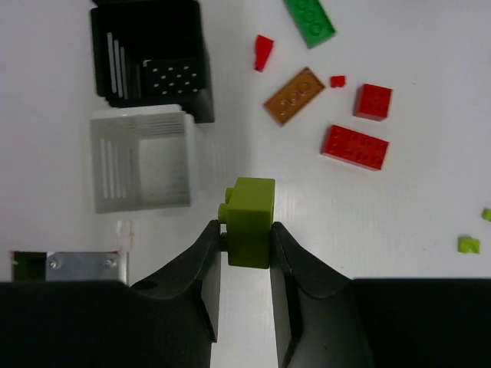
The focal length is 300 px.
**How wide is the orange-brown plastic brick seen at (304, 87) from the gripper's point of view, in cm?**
approximately 3.0 centimetres

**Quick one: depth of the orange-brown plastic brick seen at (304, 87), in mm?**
approximately 329 millimetres

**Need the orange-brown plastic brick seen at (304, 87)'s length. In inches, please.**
approximately 2.5 inches

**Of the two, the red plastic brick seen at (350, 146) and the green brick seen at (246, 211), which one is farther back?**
the red plastic brick

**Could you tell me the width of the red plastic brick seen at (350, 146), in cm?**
approximately 3.3 centimetres

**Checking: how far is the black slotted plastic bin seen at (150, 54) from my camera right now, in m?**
approximately 0.311 metres

